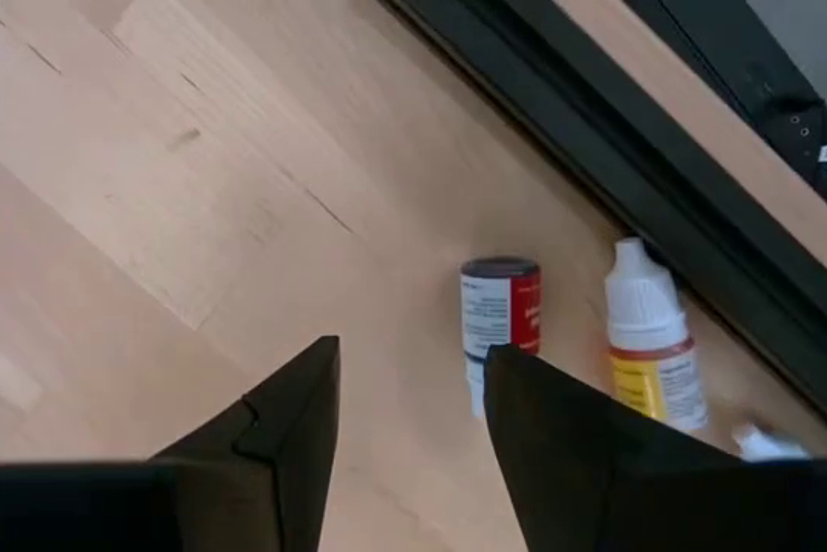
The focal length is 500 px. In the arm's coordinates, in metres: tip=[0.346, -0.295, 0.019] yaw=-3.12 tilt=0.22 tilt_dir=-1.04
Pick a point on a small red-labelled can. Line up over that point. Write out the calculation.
Small red-labelled can: at (498, 325)
Spot straight below the gripper: (419, 323)
Gap right in the picture ≈ 0.018 m
Gap up in the picture ≈ 0.005 m
Picture right, in the arm's axes = (cos(yaw), sin(yaw)) = (cos(-3.12), sin(-3.12)) = (-1.000, -0.022)
Picture up, in the arm's axes = (-sin(yaw), cos(yaw)) = (0.022, -1.000)
Move = gap right × picture right + gap up × picture up = 0.018 × (-1.000, -0.022) + 0.005 × (0.022, -1.000) = (-0.018, -0.005) m
Goal = tip + move = (0.346, -0.295) + (-0.018, -0.005) = (0.328, -0.300) m
Length of the move = √((-0.018)² + (-0.005)²) = 0.019 m
Lined up before the move (within 0.02 m)? 0.019 < 0.02, so yes
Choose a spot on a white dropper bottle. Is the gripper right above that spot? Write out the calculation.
White dropper bottle: at (648, 344)
Spot straight below the gripper: (419, 323)
Gap right in the picture ≈ 0.053 m
Gap up in the picture ≈ 0.001 m
Picture right, in the arm's axes = (cos(yaw), sin(yaw)) = (cos(-3.12), sin(-3.12)) = (-1.000, -0.022)
Picture up, in the arm's axes = (-sin(yaw), cos(yaw)) = (0.022, -1.000)
Move = gap right × picture right + gap up × picture up = 0.053 × (-1.000, -0.022) + 0.001 × (0.022, -1.000) = (-0.053, -0.002) m
Goal = tip + move = (0.346, -0.295) + (-0.053, -0.002) = (0.293, -0.297) m
Length of the move = √((-0.053)² + (-0.002)²) = 0.053 m
Lined up (within 0.02 m)? 0.053 ≥ 0.02, so no
